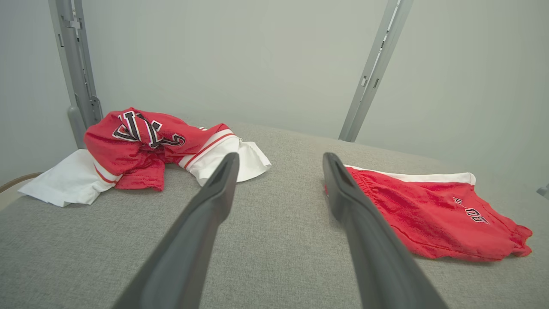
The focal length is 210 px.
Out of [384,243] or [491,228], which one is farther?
[491,228]

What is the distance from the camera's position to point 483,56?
0.702m

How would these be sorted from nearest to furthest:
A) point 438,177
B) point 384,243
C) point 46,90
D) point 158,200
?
point 384,243 → point 158,200 → point 438,177 → point 46,90

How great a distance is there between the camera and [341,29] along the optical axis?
0.686 metres

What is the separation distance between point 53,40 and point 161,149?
611mm

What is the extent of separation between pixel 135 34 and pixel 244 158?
67.5 cm

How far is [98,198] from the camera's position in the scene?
25.0 cm

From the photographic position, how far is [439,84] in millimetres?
757

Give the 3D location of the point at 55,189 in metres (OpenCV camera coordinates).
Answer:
(-0.269, 0.051, 0.245)

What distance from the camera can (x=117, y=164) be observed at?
253 mm

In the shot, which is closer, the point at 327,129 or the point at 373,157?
the point at 373,157

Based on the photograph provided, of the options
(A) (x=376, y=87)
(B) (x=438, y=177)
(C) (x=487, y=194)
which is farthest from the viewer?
(A) (x=376, y=87)

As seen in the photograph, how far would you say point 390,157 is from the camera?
496mm

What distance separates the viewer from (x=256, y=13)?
66.4cm

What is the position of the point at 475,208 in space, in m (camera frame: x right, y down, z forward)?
(0.357, 0.108, 0.355)

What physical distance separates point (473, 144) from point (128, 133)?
47.09 inches

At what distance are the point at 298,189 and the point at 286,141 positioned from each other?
0.529ft

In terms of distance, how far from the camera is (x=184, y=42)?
0.701 meters

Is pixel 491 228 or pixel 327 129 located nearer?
pixel 491 228

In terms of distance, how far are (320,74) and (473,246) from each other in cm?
64.0

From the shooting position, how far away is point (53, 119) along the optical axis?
598 mm

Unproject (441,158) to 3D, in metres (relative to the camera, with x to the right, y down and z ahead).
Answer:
(0.733, 0.047, 0.899)

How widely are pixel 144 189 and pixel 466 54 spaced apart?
1024mm
